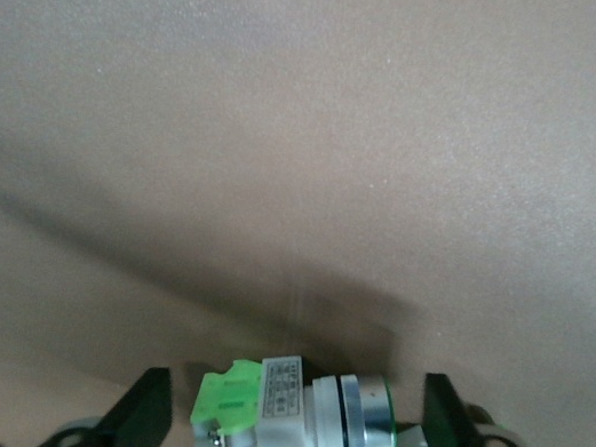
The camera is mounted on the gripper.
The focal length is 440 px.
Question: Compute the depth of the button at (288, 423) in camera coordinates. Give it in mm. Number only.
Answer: 125

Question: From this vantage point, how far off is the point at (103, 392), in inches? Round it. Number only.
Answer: 6

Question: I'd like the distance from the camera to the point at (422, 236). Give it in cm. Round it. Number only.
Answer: 14

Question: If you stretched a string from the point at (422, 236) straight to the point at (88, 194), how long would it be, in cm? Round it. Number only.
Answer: 11

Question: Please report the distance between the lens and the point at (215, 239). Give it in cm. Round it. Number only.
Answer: 14

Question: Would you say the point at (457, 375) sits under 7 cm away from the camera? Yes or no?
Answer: no

